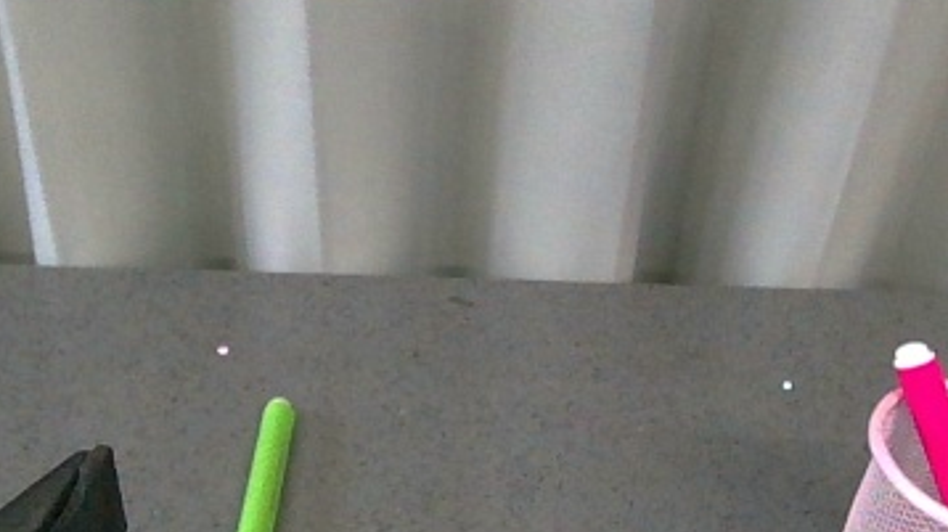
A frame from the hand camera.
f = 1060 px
> How close are the fingertips to the pink pen at (922, 374), distance-wise? Tell me briefly.
29.5 cm, roughly.
